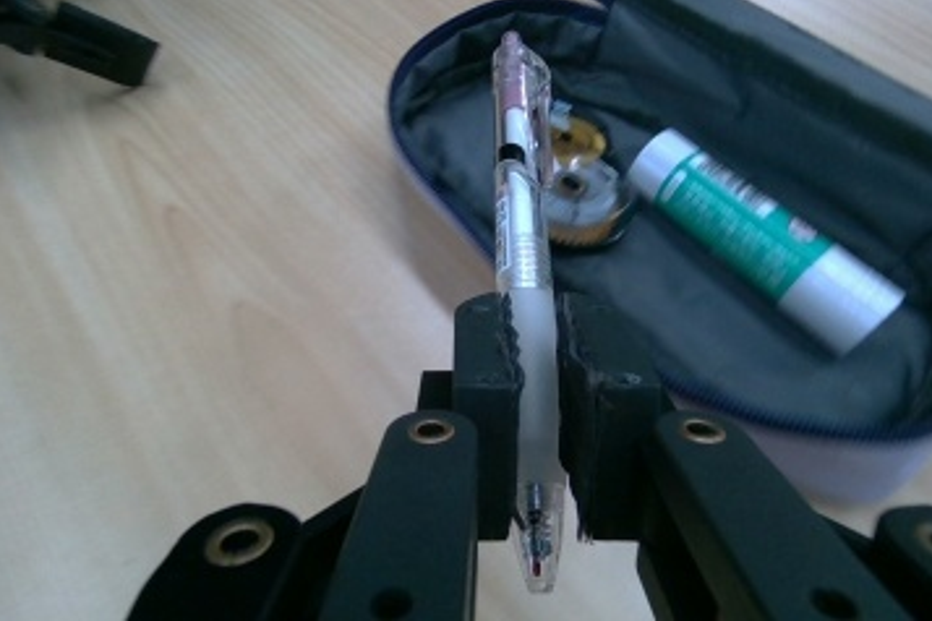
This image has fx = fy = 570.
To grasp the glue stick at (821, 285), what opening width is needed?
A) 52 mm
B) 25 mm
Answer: B
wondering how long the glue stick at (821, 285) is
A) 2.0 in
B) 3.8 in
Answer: B
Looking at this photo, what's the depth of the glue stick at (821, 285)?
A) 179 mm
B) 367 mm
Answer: A
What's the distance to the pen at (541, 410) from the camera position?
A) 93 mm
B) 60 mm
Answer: A
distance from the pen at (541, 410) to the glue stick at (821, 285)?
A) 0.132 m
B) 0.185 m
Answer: A
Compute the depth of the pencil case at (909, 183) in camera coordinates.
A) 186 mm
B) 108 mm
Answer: A
